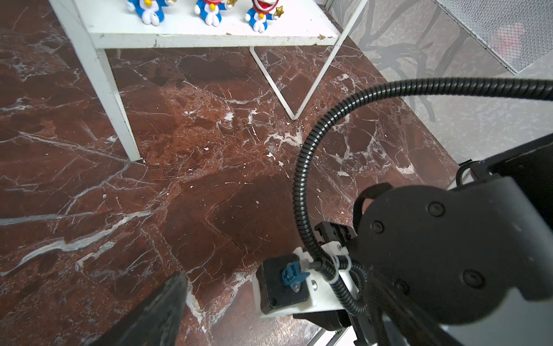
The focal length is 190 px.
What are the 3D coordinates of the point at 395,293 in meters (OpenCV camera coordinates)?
(0.047, 0.044, 0.076)

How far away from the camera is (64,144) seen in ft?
0.812

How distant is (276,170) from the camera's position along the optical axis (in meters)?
0.338

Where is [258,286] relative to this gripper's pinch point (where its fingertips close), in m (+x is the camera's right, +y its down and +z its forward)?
(-0.012, 0.031, 0.054)

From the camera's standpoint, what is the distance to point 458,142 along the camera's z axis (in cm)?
59.8

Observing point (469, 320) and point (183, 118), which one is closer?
point (469, 320)

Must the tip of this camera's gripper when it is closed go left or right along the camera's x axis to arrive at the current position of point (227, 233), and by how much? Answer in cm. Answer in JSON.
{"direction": "left", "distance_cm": 6.5}

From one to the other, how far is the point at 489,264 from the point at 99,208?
13.05 inches

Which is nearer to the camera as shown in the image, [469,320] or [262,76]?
[469,320]

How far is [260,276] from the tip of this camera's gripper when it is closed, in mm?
59

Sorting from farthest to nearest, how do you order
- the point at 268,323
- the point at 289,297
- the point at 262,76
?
1. the point at 262,76
2. the point at 268,323
3. the point at 289,297

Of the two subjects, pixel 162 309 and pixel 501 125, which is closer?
pixel 162 309

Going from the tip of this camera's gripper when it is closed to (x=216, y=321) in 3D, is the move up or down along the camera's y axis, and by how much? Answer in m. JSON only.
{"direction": "down", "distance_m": 0.109}

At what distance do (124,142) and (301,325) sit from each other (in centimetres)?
30.3

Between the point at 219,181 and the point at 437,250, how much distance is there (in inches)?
10.33

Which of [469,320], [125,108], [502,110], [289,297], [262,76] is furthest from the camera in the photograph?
[502,110]

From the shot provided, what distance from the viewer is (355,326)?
0.531 feet

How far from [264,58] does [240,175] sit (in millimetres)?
302

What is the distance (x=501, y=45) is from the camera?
41.2cm

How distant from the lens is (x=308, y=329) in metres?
0.249

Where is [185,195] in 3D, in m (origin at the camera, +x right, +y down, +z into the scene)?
(-0.125, 0.030, 0.271)

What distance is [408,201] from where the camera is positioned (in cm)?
9.6

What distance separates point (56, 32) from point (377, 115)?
26.25 inches

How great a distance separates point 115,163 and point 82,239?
9.2 cm

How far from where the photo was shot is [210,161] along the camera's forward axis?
0.305 meters

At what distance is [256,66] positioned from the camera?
44.2 cm

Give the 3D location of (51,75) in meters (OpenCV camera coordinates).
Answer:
(-0.324, -0.131, 0.280)
